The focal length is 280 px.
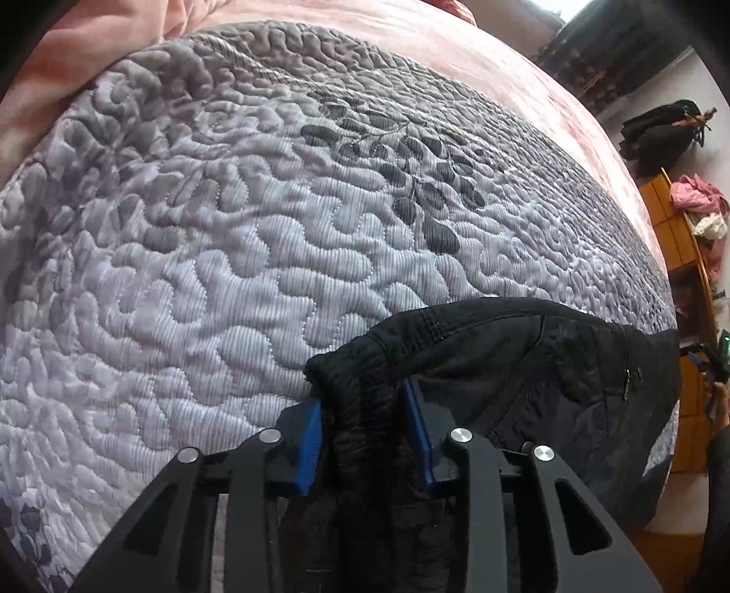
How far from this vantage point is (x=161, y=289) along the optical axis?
0.368ft

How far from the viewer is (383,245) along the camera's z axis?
0.511 ft

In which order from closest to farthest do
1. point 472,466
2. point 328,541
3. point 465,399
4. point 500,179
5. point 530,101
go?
point 472,466, point 328,541, point 465,399, point 500,179, point 530,101

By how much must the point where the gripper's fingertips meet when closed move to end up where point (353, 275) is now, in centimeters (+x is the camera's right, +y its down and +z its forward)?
(-0.5, -5.3, 1.5)

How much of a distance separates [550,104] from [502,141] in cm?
50.7

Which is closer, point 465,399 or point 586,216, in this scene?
point 465,399

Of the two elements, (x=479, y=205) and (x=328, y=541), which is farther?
(x=479, y=205)

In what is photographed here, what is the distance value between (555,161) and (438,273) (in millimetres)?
335

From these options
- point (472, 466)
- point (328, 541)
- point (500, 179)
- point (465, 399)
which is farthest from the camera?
point (500, 179)

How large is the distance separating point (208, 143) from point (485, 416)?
0.24m

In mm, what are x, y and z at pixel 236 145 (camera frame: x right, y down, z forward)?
(-80, -104, 142)

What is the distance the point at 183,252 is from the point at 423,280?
0.436ft

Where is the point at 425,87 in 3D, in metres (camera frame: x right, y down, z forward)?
(0.068, -0.242, 0.227)

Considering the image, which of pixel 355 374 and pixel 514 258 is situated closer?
pixel 355 374

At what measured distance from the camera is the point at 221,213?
0.429 feet

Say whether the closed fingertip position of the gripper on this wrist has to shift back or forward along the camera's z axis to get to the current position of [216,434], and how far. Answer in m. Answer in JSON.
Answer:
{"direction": "back", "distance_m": 0.025}

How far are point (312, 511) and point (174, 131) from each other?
0.24 metres

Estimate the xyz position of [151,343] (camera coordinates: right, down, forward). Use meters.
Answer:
(-0.101, 0.016, 0.105)

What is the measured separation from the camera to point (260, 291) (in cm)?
12.8

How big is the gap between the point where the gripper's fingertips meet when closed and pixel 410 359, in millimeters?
26

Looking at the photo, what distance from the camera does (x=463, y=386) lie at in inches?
5.47

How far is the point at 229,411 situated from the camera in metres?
0.11

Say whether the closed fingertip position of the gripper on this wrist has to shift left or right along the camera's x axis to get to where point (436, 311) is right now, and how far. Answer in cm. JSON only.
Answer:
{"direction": "right", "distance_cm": 4.0}

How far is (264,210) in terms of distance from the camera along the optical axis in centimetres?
13.9

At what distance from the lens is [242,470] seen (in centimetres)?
6.1

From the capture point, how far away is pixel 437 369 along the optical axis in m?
0.14

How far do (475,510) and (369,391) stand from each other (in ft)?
0.25
